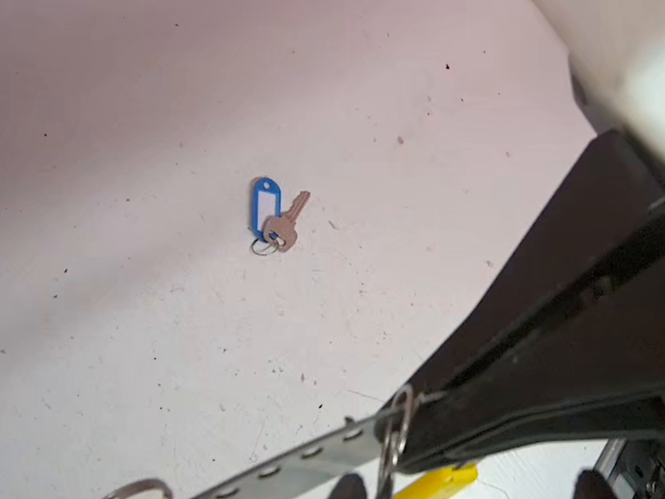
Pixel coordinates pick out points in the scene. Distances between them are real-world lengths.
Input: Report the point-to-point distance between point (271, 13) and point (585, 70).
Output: 52.7 centimetres
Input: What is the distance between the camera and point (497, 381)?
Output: 10.7 centimetres
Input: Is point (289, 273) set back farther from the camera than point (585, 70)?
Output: Yes
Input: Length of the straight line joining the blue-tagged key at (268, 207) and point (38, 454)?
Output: 19.4 centimetres
